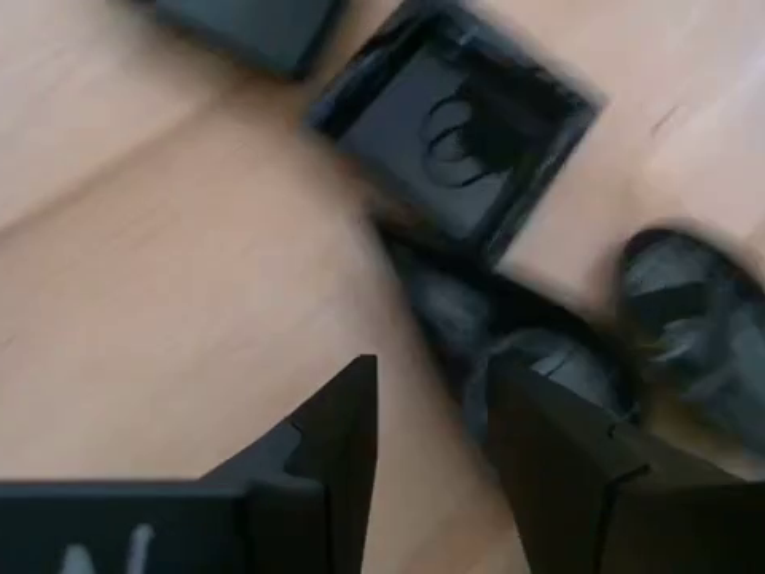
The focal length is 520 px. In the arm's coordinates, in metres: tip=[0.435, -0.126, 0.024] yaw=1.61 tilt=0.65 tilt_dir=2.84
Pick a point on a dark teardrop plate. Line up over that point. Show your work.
Dark teardrop plate: at (513, 342)
Where the gripper would land: (407, 389)
Gap right in the picture: about 0.023 m
Gap up in the picture: about 0.011 m
Picture right, in the arm's axes = (cos(yaw), sin(yaw)) = (cos(1.61), sin(1.61)) = (-0.039, 0.999)
Picture up, in the arm's axes = (-sin(yaw), cos(yaw)) = (-0.999, -0.039)
Move = gap right * picture right + gap up * picture up = 0.023 * (-0.039, 0.999) + 0.011 * (-0.999, -0.039) = (-0.012, 0.023) m
New position = tip + move = (0.435, -0.126) + (-0.012, 0.023) = (0.423, -0.103) m
Length of the move = sqrt((-0.012)^2 + 0.023^2) = 0.026 m
Lined up before the move (within 0.02 m)? 0.026 >= 0.02, so no
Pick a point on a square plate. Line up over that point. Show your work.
Square plate: at (450, 128)
Where the gripper would land: (407, 389)
Gap right in the picture: about 0.010 m
Gap up in the picture: about 0.071 m
Picture right, in the arm's axes = (cos(yaw), sin(yaw)) = (cos(1.61), sin(1.61)) = (-0.039, 0.999)
Picture up, in the arm's axes = (-sin(yaw), cos(yaw)) = (-0.999, -0.039)
Move = gap right * picture right + gap up * picture up = 0.010 * (-0.039, 0.999) + 0.071 * (-0.999, -0.039) = (-0.071, 0.007) m
New position = tip + move = (0.435, -0.126) + (-0.071, 0.007) = (0.364, -0.119) m
Length of the move = sqrt((-0.071)^2 + 0.007^2) = 0.071 m
Lined up before the move (within 0.02 m)? 0.071 >= 0.02, so no
